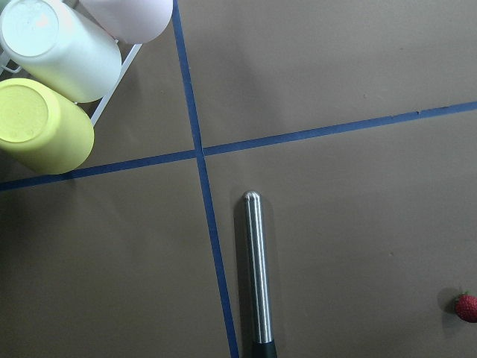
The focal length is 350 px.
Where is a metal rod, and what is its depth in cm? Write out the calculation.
Position in the image: (256, 235)
Endpoints: (251, 191), (263, 342)
Size in pixels = sqrt((263 - 251)**2 + (342 - 191)**2) = 151 px
Real size ~ 17.3 cm
Depth = focal length * real size / size in pixels = 350 * 17.3 / 151 = 40.1 cm
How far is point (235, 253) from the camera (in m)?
0.414
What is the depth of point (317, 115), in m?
0.412
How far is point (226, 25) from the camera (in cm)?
40.9
